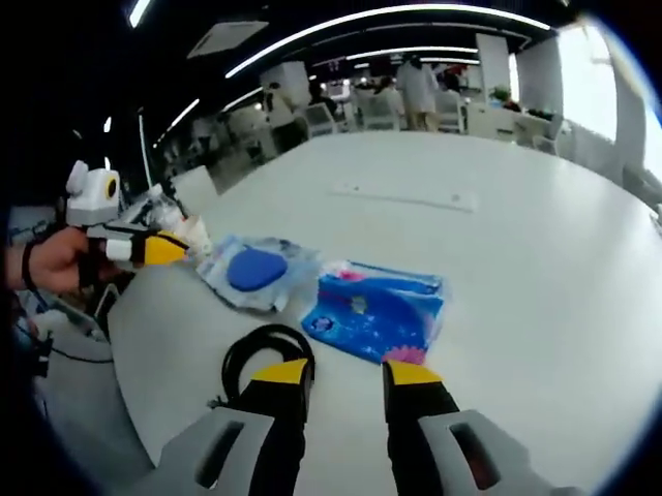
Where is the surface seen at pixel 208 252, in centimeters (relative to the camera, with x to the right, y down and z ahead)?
(-24.2, -0.9, 34.9)

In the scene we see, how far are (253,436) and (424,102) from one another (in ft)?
8.782

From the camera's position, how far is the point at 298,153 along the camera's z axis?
0.822 meters

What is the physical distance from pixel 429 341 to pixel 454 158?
0.516m

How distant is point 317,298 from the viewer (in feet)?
0.762

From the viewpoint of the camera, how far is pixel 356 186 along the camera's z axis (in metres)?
0.451

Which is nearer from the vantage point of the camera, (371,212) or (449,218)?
(449,218)

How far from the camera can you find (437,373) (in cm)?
15.8

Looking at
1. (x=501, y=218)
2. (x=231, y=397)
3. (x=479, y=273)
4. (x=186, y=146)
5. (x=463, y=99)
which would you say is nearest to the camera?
(x=231, y=397)

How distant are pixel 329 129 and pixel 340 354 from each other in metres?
2.769

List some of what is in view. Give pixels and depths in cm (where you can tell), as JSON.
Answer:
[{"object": "blue pouch", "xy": [374, 310], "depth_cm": 21.1}, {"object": "cable", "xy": [259, 351]}]

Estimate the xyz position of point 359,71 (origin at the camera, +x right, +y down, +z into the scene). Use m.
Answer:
(0.270, -2.694, 2.316)

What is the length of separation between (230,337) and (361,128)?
115.74 inches

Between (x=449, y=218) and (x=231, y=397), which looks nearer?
(x=231, y=397)

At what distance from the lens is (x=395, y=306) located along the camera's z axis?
7.89 inches

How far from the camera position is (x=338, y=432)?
0.454 feet

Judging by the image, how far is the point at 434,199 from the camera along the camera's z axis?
1.161ft

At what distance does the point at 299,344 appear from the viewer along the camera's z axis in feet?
0.674
